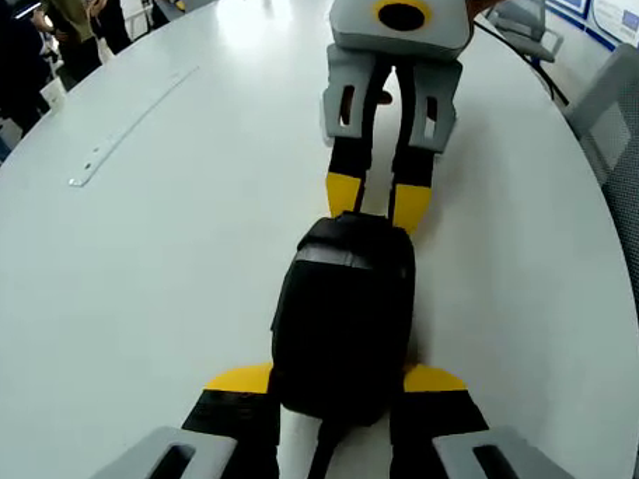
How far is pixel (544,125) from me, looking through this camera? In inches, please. Roughly 10.4 inches.
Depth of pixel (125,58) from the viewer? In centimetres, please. I'd say 65.4 centimetres.
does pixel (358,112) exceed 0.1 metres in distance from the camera Yes.
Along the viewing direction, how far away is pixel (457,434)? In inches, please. Approximately 2.4 inches.
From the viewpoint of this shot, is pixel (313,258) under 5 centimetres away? No.
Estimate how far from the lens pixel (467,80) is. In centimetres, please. It's roughly 33.0 centimetres from the lens.
